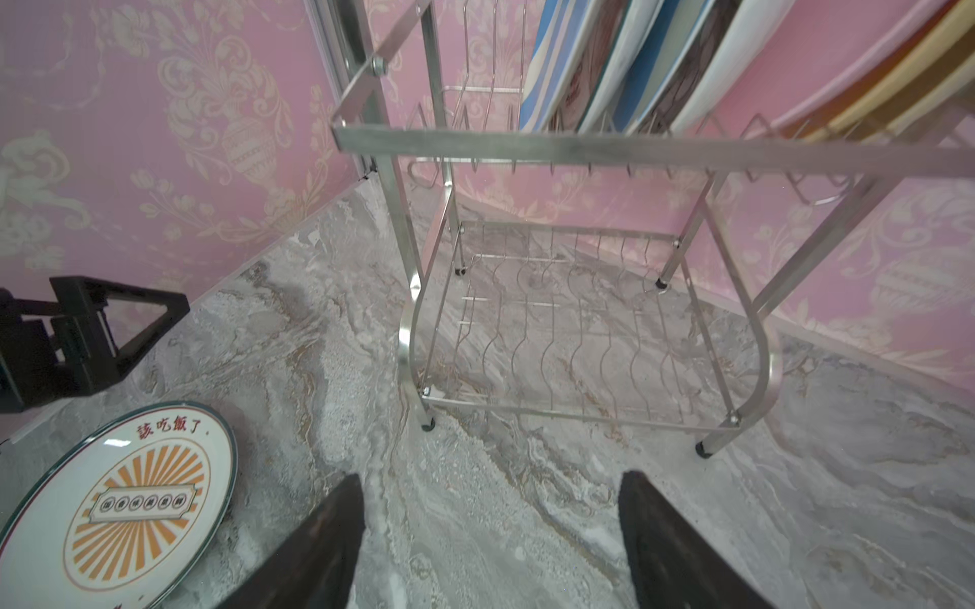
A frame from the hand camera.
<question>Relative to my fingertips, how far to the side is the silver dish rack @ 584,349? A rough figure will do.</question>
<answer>Roughly 5 inches right.</answer>
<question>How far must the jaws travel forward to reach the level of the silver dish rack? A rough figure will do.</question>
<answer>12 inches.</answer>
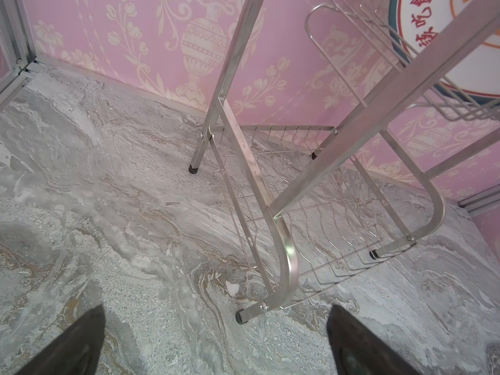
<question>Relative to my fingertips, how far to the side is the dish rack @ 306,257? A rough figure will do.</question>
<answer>Roughly 6 inches right.</answer>
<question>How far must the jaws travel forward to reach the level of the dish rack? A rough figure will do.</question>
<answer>9 inches.</answer>
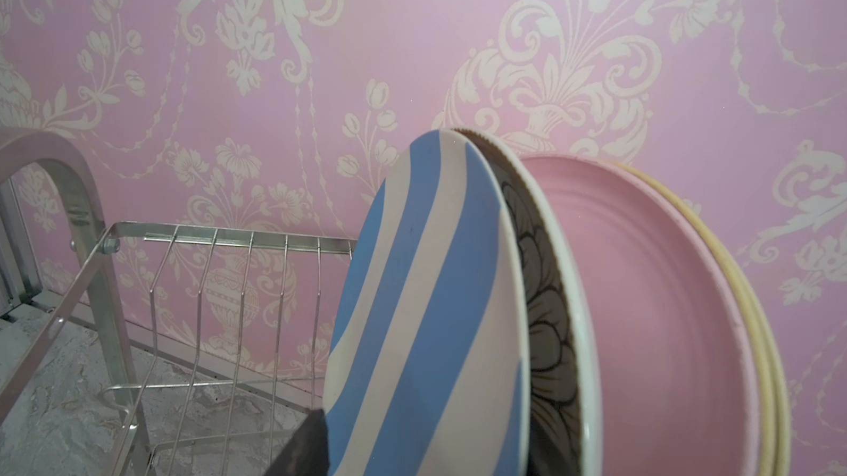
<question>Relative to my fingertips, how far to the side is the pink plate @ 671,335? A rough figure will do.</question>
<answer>Roughly 4 inches right.</answer>
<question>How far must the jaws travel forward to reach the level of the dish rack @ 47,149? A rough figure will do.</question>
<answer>4 inches.</answer>
